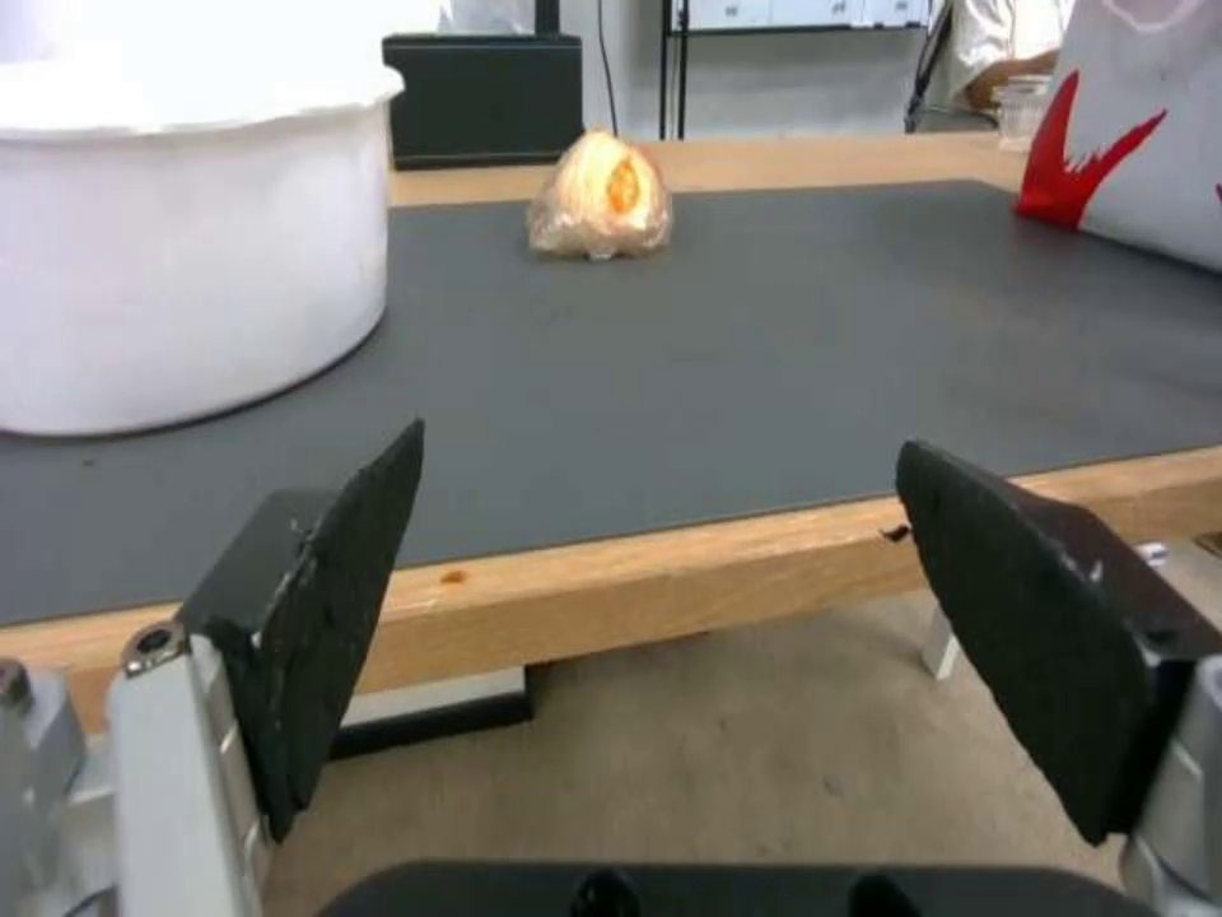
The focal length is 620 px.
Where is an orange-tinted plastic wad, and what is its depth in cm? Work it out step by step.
Location: (601, 195)
Edge pixels: (542, 188), (671, 202)
Apparent size = √((671 − 542)² + (202 − 188)²) = 130 px
True size ≈ 9.2 cm
Depth = focal length × true size / apparent size = 620 × 9.2 / 130 = 43.9 cm
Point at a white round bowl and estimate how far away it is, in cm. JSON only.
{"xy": [177, 242], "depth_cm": 23.8}
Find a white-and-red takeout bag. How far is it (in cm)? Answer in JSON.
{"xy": [1132, 139], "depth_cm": 42.5}
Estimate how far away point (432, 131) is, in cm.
65.6
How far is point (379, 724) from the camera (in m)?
1.119
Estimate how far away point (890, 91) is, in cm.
314.7
